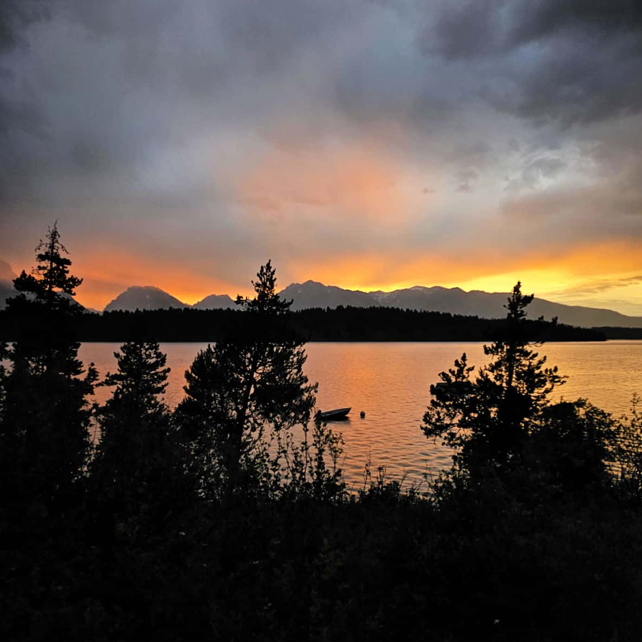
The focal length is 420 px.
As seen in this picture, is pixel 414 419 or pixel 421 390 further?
pixel 421 390

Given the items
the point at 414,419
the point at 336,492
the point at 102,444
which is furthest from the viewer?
the point at 414,419

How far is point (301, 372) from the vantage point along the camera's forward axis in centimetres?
2772

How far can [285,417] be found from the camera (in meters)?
25.5

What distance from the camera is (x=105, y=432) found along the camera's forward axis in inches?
357

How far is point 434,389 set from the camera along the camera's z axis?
34914mm

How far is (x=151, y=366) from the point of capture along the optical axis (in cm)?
3412

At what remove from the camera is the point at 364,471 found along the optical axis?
28098 mm

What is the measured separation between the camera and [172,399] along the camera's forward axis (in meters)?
55.7

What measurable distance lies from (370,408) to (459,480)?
1944 inches

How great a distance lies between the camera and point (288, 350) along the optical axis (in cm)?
2661

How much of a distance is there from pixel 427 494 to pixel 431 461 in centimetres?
2259

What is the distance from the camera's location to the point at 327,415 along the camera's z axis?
47785 mm

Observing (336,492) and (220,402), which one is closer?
(336,492)

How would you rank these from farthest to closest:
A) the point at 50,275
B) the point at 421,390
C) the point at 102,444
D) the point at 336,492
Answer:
1. the point at 421,390
2. the point at 50,275
3. the point at 336,492
4. the point at 102,444

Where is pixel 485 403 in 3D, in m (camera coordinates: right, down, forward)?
(9.56, 4.79, 24.21)

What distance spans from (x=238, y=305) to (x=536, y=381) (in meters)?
19.6

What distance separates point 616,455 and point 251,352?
18993 millimetres

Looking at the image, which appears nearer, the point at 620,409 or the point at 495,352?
the point at 495,352

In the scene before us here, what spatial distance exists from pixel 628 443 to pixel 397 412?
37541 millimetres

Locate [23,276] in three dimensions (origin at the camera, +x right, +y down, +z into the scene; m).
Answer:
(-22.06, -3.32, 30.84)

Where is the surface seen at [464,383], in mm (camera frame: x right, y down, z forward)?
(8525, 3709, 24757)

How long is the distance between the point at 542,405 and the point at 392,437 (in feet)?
62.3
